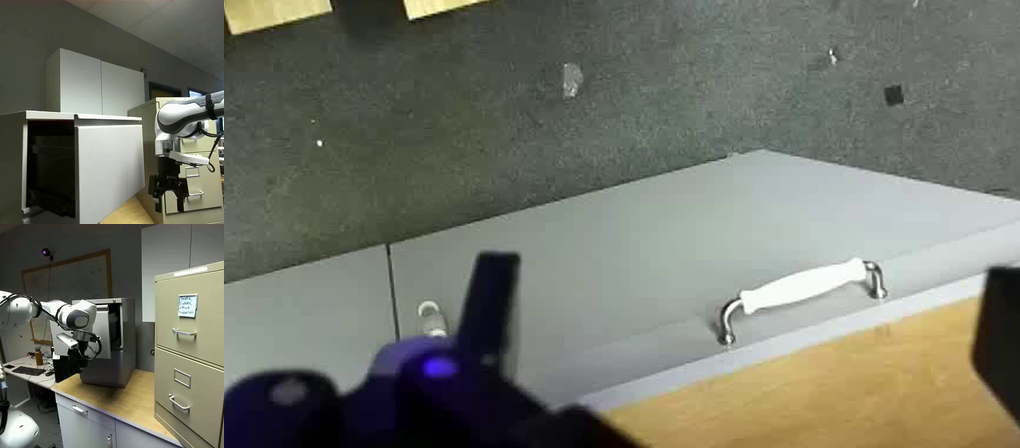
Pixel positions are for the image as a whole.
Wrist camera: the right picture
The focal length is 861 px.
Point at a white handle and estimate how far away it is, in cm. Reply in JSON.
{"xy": [798, 288], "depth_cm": 63.9}
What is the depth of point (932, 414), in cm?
56.4
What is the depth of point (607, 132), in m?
1.49
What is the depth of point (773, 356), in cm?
53.3
